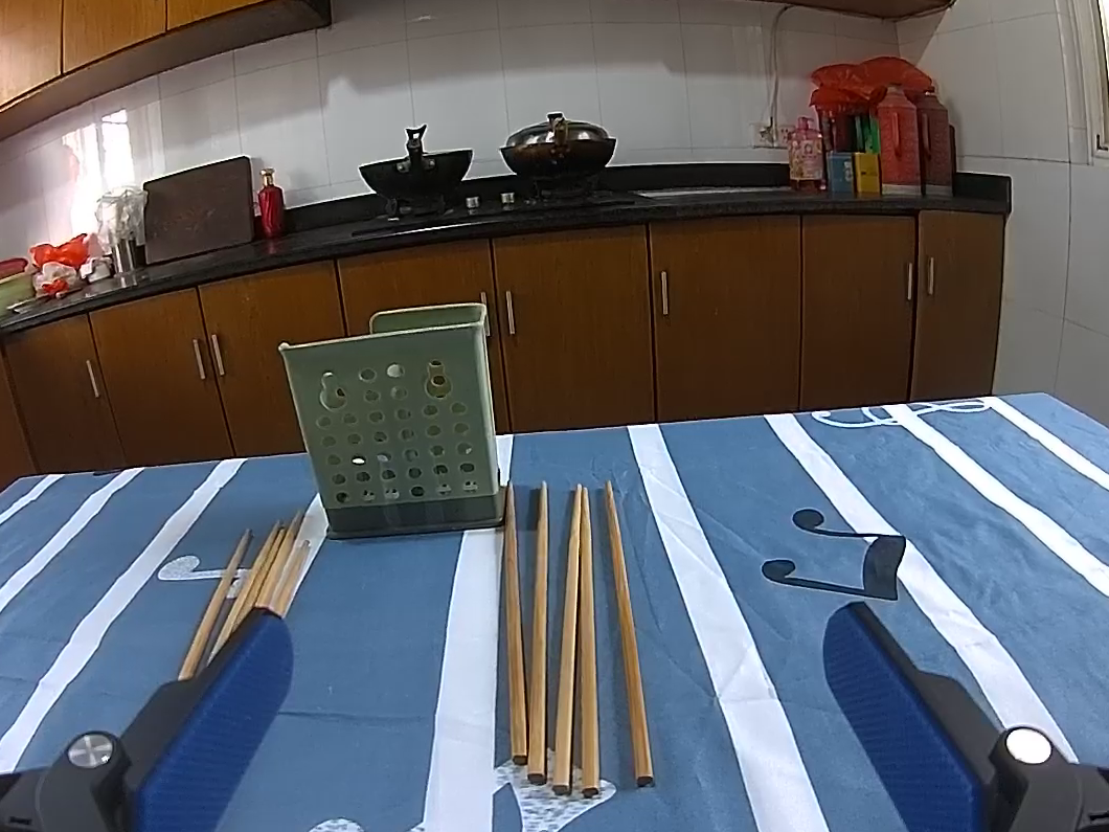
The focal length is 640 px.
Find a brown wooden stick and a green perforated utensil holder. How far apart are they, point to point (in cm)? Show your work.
Brown wooden stick: pixel (513, 577), depth ~ 38.0 cm
Green perforated utensil holder: pixel (397, 402), depth ~ 40.4 cm
Difference in the image plane ~ 13.1 cm
Depth difference = 40.4 - 38.0 = 2.4 cm
Total distance = sqrt(difference in the image plane**2 + depth difference**2) = sqrt(13.1**2 + 2.4**2) = 13.3 cm
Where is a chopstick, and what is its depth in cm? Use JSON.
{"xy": [617, 558], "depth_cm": 39.1}
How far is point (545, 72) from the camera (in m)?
1.831
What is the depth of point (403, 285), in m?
1.491
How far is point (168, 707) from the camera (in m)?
0.075
